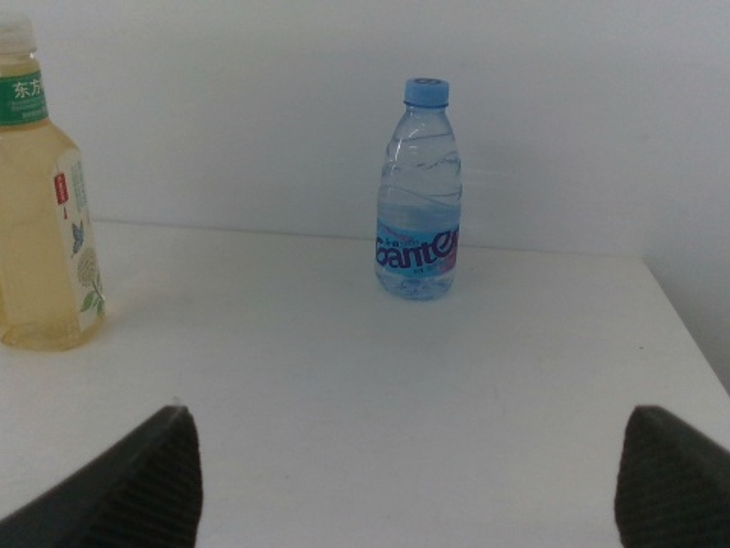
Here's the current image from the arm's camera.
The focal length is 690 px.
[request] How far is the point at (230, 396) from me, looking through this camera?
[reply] 42.3 cm.
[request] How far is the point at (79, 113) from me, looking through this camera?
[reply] 62.6 cm.
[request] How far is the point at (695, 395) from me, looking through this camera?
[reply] 45.0 cm.
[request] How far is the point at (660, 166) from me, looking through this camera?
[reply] 60.5 cm.
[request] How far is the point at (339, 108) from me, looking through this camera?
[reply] 60.5 cm.
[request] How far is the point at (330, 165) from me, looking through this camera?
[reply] 63.2 cm.
